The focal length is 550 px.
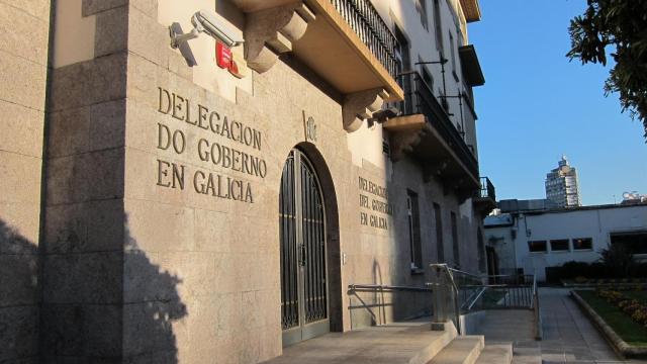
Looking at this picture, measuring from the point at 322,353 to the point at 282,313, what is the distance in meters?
1.04

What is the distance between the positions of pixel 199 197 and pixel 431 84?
13571 mm

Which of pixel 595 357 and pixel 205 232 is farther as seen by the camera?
pixel 595 357

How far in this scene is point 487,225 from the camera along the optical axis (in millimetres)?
41156

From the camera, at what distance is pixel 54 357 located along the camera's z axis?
4488 mm

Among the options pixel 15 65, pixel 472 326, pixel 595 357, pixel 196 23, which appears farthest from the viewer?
pixel 472 326

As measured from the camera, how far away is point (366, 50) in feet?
27.4

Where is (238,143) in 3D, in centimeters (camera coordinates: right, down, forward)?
(-96, -44, 621)

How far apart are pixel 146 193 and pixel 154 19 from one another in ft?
5.30

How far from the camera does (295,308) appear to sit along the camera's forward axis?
7828 millimetres

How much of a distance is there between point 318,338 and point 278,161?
9.13 feet

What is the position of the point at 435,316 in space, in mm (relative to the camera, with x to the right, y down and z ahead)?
(1777, 2147, 8773)

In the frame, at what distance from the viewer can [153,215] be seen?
15.6 ft

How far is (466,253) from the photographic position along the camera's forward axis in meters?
20.8

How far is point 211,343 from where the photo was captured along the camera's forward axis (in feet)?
17.7

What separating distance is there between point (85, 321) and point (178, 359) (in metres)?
0.90

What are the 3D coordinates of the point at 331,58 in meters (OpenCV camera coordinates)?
(0.11, -1.87, 8.32)

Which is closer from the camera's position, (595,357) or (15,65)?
(15,65)

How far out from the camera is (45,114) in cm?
482

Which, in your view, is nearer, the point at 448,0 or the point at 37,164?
the point at 37,164

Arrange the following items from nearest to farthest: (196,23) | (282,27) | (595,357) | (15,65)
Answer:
(15,65)
(196,23)
(282,27)
(595,357)

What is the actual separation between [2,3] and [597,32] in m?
4.89

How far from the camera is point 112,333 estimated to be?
14.2 feet
